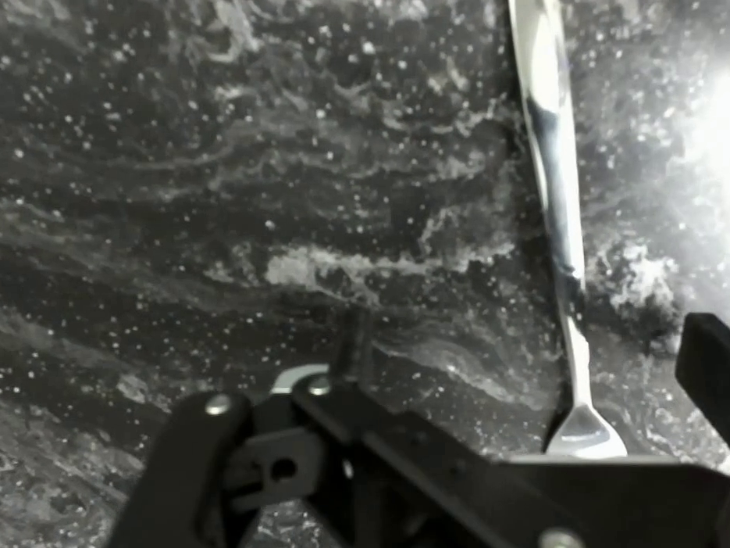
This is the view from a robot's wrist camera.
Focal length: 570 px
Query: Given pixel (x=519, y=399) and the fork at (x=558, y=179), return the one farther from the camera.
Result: Pixel (x=519, y=399), by depth.
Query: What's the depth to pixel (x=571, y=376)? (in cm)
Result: It's 15.9 cm away.
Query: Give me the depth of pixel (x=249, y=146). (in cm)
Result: Maybe 15.1 cm.
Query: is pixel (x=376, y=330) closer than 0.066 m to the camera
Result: no
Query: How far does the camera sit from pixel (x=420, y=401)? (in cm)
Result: 16.8 cm from the camera.
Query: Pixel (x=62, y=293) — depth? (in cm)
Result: 16.4 cm from the camera.
